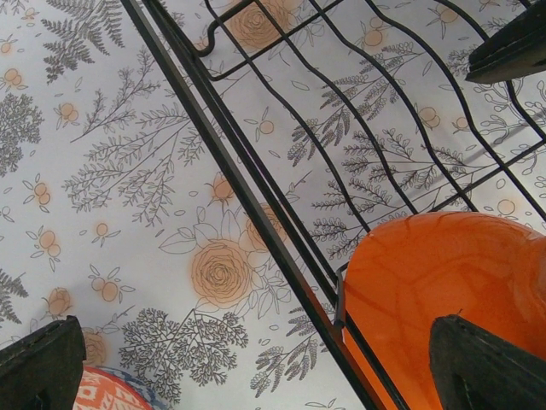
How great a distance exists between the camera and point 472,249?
0.134m

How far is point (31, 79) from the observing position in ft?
0.873

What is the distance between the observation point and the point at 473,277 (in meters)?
0.129

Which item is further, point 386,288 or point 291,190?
point 291,190

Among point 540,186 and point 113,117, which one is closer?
point 540,186

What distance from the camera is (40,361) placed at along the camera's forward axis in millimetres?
74

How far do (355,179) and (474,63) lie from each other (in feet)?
0.406

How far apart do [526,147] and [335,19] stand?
140 mm

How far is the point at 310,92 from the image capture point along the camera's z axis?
0.241 meters

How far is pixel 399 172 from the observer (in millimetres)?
229

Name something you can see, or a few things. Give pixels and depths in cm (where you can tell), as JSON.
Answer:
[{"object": "patterned bowl", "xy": [110, 395]}, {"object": "rack wall", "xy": [251, 196]}, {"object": "orange bowl", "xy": [473, 291], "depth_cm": 12.7}]

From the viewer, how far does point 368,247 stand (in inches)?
5.96

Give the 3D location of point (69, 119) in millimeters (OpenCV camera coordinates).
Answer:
(-149, -63, 258)

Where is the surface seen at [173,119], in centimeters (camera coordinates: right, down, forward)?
(-6.8, -5.9, 24.9)

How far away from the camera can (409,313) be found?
0.435 ft

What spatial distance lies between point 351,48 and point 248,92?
71 millimetres

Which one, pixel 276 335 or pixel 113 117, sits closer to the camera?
pixel 276 335

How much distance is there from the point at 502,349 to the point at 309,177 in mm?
169
